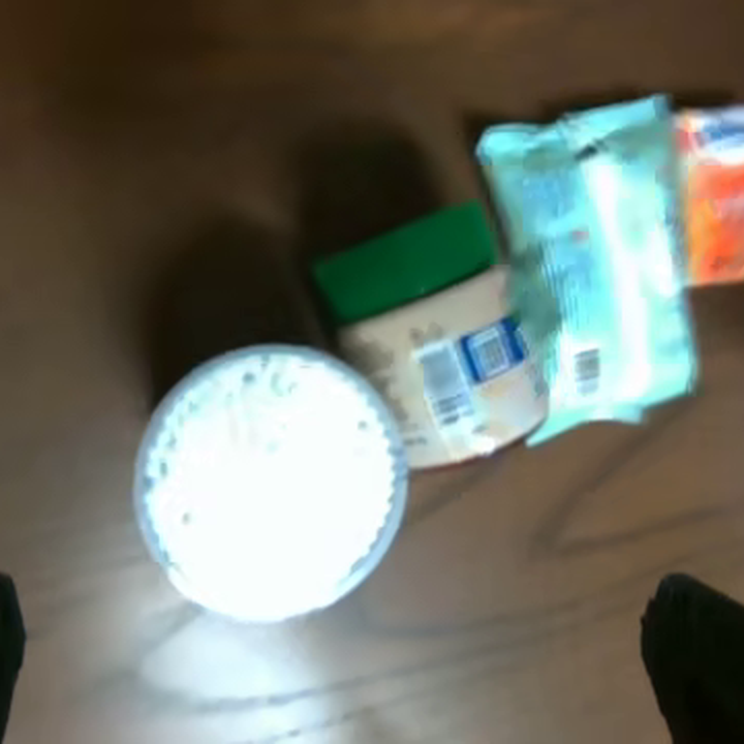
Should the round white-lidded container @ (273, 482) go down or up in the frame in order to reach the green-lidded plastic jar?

Up.

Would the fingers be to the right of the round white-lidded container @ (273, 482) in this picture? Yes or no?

Yes.

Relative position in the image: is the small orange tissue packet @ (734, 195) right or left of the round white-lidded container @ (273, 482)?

Right.

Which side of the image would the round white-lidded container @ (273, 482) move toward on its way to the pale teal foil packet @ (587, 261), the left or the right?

Right.

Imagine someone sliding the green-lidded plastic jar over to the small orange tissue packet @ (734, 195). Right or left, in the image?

Right.

